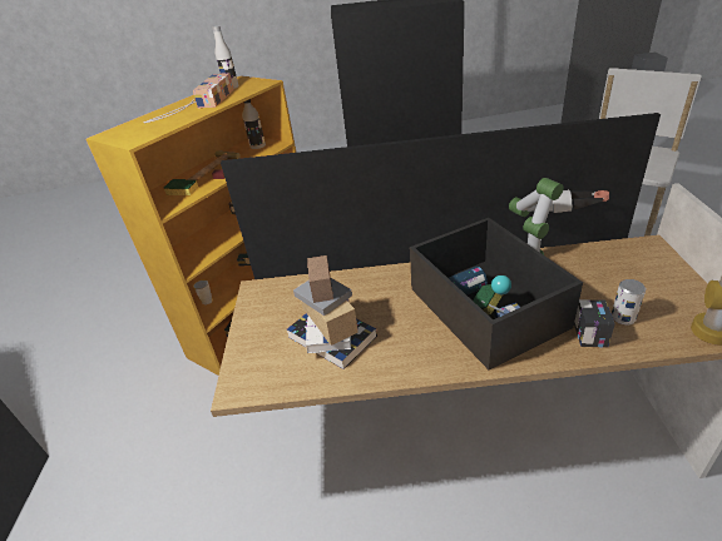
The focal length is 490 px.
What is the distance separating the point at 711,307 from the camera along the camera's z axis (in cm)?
123.9

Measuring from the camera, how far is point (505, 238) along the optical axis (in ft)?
4.962

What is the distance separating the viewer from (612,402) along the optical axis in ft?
6.243

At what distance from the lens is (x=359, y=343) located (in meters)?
1.380

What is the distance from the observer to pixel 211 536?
1.667 meters

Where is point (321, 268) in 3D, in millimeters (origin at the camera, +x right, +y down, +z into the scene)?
(-105, -5, 1303)

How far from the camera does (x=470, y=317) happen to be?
1.287m

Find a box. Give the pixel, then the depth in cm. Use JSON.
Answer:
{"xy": [593, 323], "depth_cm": 127.2}

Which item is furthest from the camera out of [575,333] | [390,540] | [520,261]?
[390,540]

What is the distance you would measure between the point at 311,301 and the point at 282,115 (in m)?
1.117

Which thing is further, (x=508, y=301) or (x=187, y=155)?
(x=187, y=155)

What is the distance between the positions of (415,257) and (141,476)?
134.5 centimetres

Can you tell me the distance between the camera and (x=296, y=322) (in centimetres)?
147.7

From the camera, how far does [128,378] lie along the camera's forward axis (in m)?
2.276

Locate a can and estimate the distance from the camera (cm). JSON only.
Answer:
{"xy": [628, 302], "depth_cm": 132.2}

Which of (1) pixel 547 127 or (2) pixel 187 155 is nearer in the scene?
(1) pixel 547 127

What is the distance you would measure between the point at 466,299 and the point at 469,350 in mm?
170

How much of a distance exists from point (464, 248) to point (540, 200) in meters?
0.280

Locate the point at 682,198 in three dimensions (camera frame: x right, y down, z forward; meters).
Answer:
(1.039, -0.233, 1.543)
